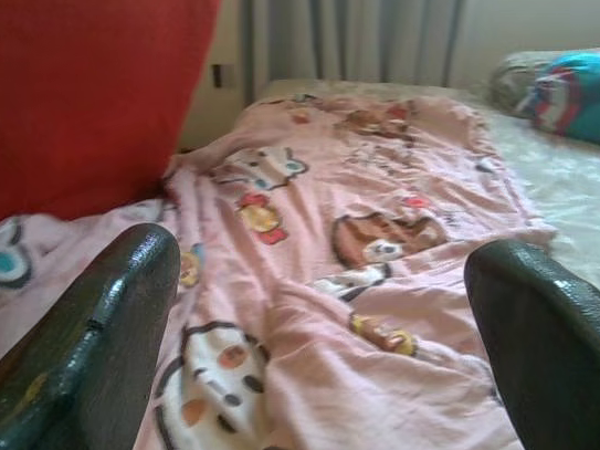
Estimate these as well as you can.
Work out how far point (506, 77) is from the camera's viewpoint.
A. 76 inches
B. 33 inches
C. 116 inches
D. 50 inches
D. 50 inches

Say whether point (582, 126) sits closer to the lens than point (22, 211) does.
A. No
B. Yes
A. No

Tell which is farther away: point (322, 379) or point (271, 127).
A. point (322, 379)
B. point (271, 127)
B. point (271, 127)

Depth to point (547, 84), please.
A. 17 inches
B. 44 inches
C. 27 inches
B. 44 inches

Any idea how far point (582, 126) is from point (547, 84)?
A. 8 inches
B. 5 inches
B. 5 inches

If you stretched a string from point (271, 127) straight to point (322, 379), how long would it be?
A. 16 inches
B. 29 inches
B. 29 inches

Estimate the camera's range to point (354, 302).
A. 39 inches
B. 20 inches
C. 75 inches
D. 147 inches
B. 20 inches

